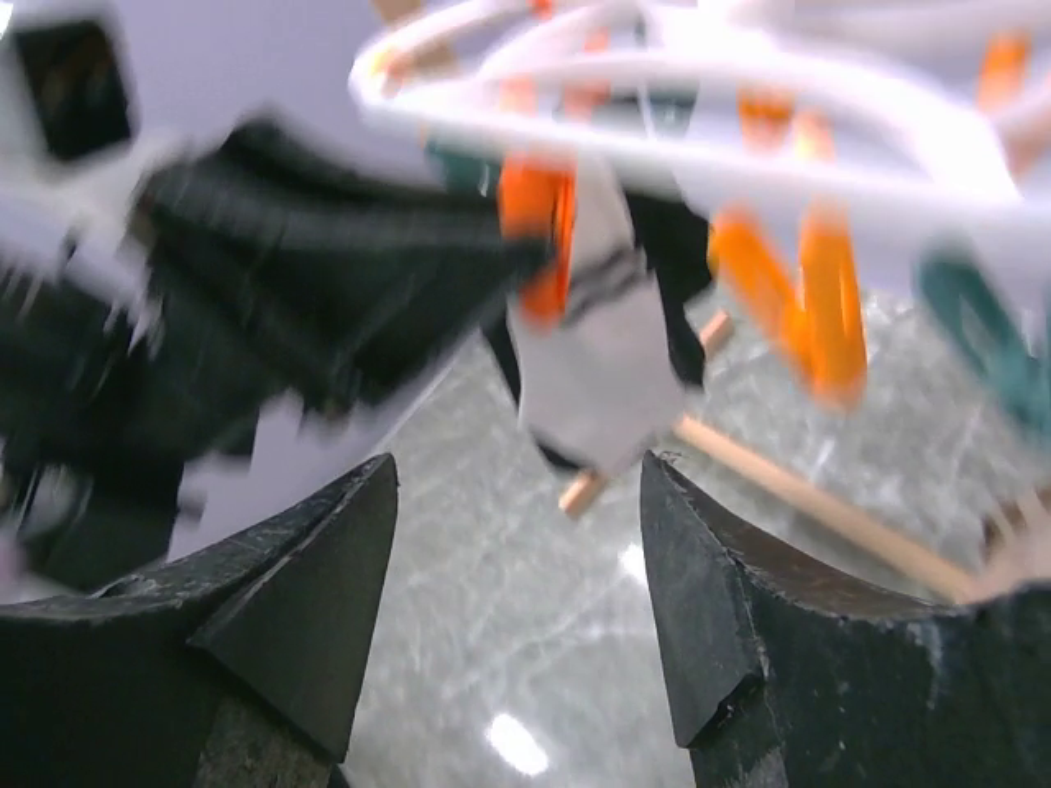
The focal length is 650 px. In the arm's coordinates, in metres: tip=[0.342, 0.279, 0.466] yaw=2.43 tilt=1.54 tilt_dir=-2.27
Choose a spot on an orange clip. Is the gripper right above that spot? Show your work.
Orange clip: pixel (534, 222)
Where the gripper would land: (801, 758)
Offset right in the image ~ 0.007 m (measured parallel to the ground, though from here the point appears left of the landing spot)
Offset up in the image ~ 0.082 m
Image right, in the arm's axes = (cos(yaw), sin(yaw)) = (cos(2.43), sin(2.43)) = (-0.757, 0.653)
Image up, in the arm's axes = (-sin(yaw), cos(yaw)) = (-0.653, -0.757)
Move = offset right * image right + offset up * image up = 0.007 * (-0.757, 0.653) + 0.082 * (-0.653, -0.757) = (-0.059, -0.058) m
Goal = tip + move = (0.342, 0.279) + (-0.059, -0.058) = (0.283, 0.221) m
Distance to move = sqrt((-0.059)**2 + (-0.058)**2) = 0.083 m
Lined up (within 0.02 m)? 0.083 >= 0.02, so no
